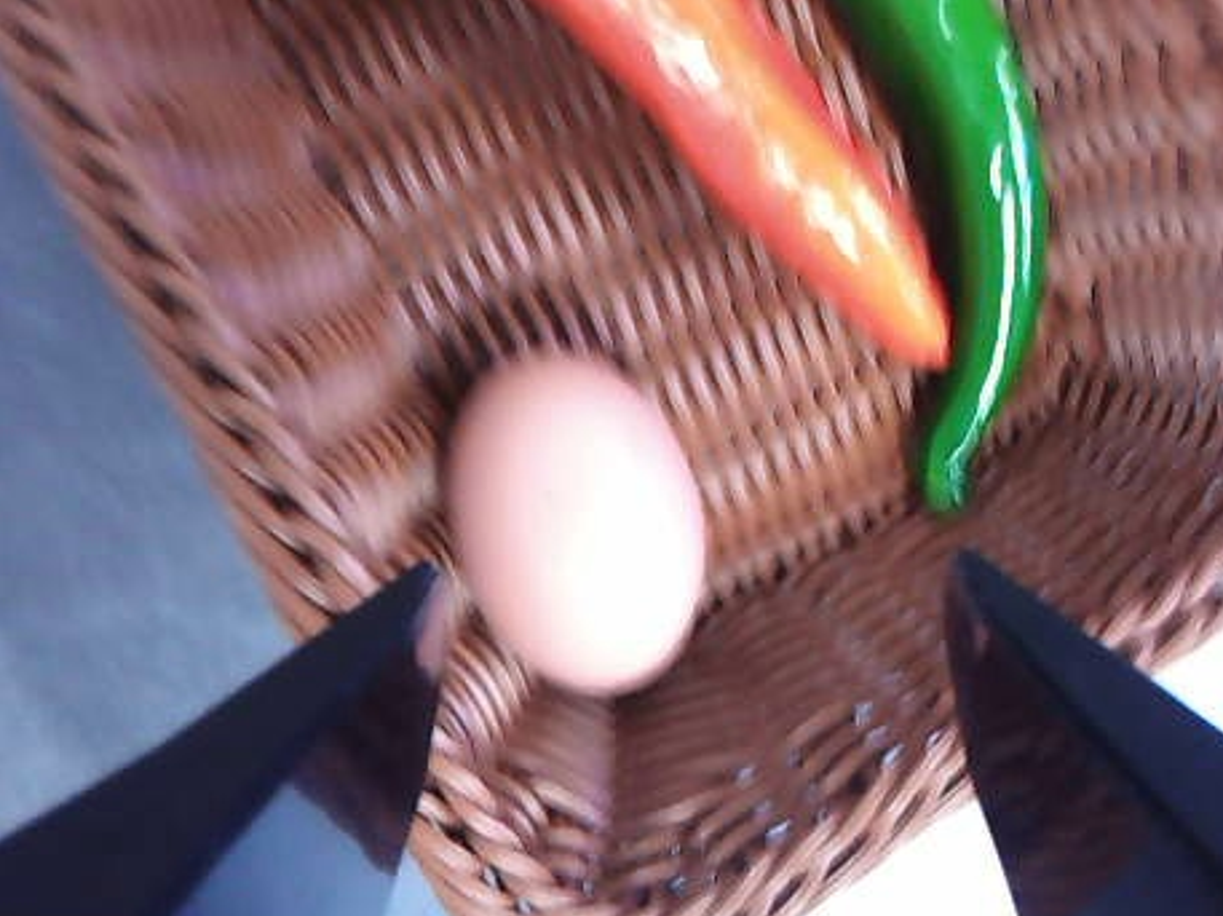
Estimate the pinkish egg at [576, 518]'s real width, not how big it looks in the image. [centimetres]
4.4 centimetres
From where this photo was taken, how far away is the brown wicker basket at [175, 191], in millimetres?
189 millimetres
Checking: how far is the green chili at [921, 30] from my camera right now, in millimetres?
238 millimetres
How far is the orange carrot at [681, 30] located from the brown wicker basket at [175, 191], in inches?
3.7 inches
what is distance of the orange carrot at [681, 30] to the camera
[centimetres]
22.9 centimetres
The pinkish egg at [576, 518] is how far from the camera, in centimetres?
21.0 centimetres
